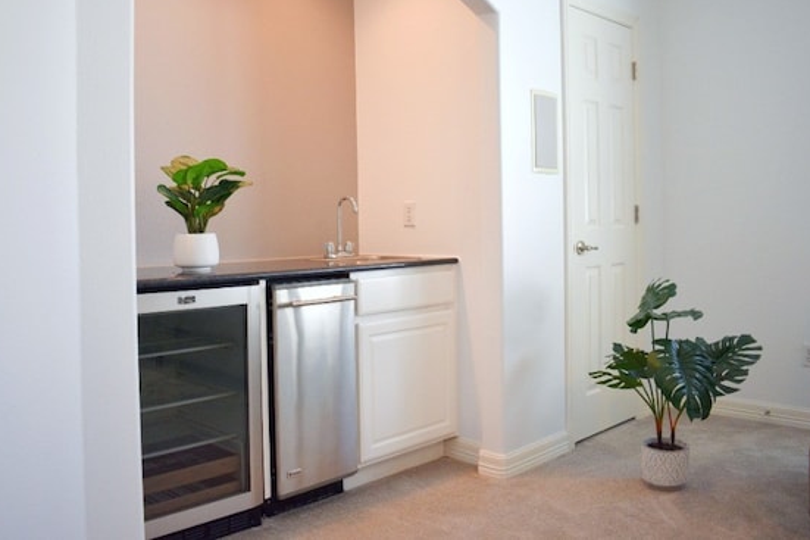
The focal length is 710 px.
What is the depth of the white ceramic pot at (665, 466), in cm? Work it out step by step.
Endpoints: (665, 440), (665, 489)
Real size ≈ 19.6 cm
Size in the image = 489 - 440 = 49 px
Distance = focal length * real size / size in the image = 710 * 19.6 / 49 = 284.0 cm
